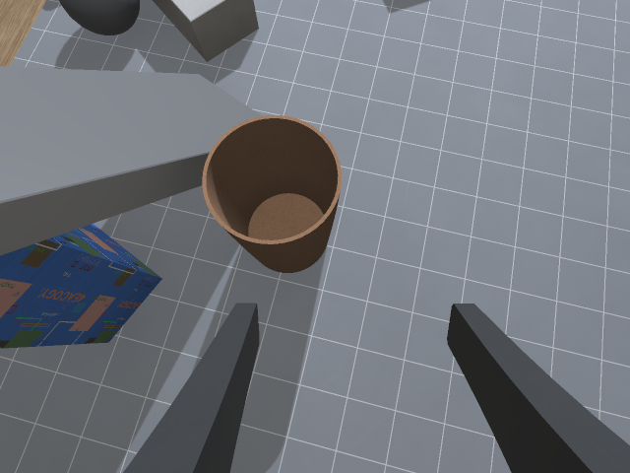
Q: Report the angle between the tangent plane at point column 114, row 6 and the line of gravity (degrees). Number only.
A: 13
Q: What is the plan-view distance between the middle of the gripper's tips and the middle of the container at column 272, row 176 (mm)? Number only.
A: 72
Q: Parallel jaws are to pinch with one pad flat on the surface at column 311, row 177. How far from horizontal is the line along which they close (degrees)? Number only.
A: 2
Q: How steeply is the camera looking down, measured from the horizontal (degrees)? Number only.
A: 75
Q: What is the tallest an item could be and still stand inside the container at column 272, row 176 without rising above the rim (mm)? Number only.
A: 88
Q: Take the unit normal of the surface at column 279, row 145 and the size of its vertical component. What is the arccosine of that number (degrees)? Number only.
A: 89
